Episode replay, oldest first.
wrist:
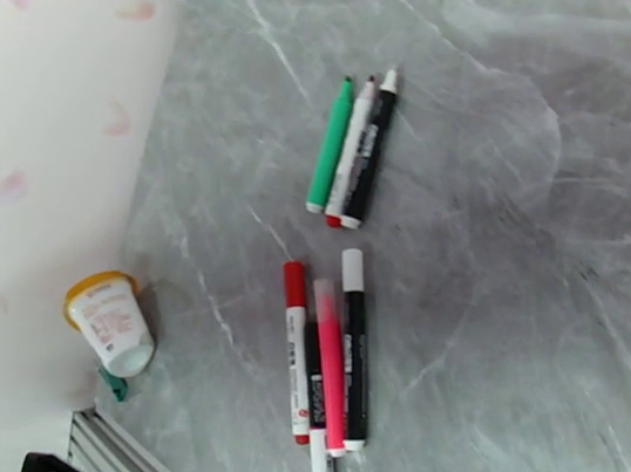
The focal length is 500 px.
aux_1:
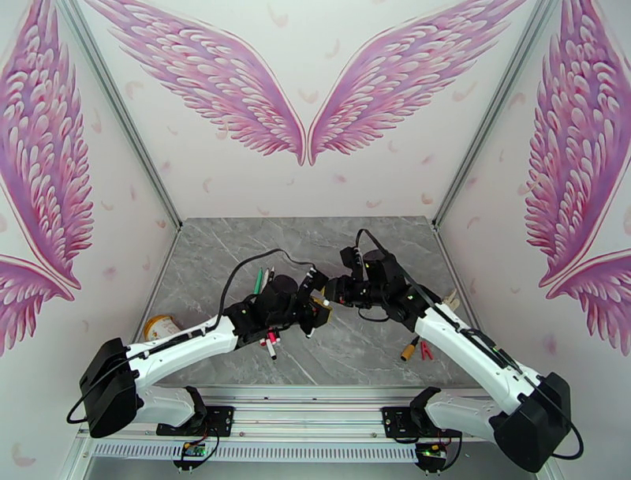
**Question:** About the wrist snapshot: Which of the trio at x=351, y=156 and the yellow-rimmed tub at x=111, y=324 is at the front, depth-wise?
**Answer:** trio

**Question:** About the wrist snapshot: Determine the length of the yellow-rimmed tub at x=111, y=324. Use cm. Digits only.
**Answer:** 12.9

